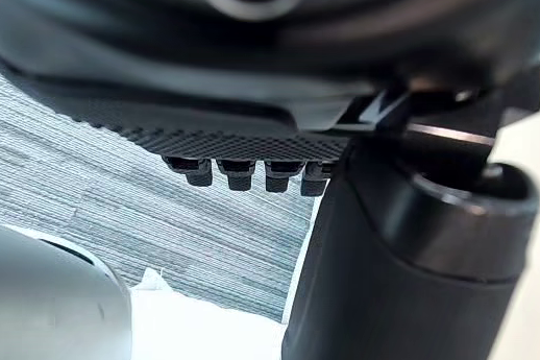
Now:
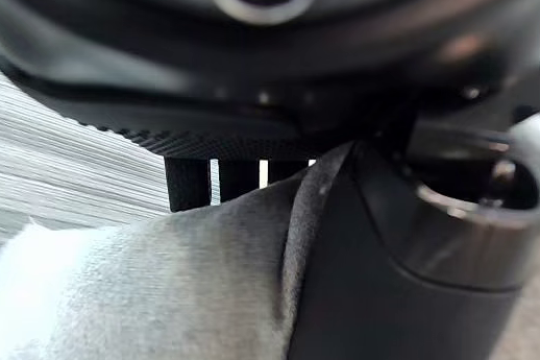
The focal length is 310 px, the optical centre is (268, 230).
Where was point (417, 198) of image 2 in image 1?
on the gripper
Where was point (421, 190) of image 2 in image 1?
on the gripper
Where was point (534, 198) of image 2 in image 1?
on the gripper
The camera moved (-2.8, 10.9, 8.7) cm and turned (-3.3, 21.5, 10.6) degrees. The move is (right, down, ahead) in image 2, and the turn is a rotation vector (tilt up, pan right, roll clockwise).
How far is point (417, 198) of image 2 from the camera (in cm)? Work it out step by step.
Same point in image 1: it moves with the camera, so can't triangulate
Depth by eye ~ 4.4 cm
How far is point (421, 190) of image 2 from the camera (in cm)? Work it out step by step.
Same point in image 1: it moves with the camera, so can't triangulate
Depth by eye ~ 4.5 cm
